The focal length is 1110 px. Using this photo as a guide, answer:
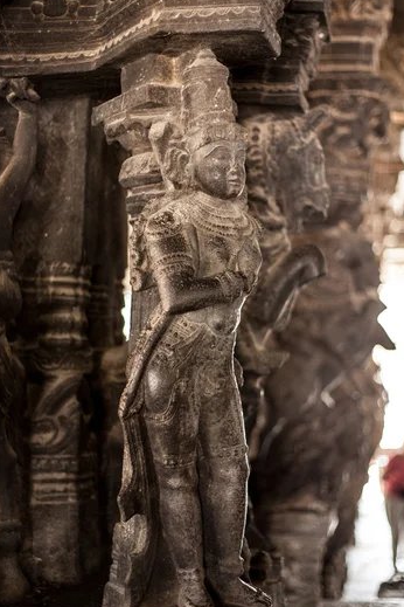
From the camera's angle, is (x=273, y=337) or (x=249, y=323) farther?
(x=273, y=337)

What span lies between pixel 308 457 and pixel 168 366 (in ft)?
15.7

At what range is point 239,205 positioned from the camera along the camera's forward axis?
14.5 feet

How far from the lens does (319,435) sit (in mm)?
8911

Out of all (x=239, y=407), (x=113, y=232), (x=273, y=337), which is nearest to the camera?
(x=239, y=407)

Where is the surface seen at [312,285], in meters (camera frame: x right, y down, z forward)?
(0.86, -0.14, 8.61)

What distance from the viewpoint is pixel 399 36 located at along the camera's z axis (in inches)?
393

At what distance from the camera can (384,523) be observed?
14884 millimetres

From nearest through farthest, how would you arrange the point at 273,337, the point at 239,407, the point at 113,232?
the point at 239,407, the point at 113,232, the point at 273,337

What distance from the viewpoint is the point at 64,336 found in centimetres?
523

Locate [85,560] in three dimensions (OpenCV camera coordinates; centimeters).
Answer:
(-54, 119, 515)

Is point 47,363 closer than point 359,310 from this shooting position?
Yes

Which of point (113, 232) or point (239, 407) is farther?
point (113, 232)

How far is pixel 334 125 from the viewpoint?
27.2 feet

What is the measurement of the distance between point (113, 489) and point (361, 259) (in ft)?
12.5

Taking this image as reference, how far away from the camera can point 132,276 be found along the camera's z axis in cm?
449

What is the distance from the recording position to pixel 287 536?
8.50 m

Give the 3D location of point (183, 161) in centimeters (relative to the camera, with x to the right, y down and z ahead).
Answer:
(-7, -56, 443)

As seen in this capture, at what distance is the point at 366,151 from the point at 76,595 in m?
4.69

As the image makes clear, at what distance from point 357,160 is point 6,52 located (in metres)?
3.98

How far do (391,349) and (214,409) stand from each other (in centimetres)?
357

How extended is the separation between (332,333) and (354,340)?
0.18m

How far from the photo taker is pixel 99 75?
5.11m
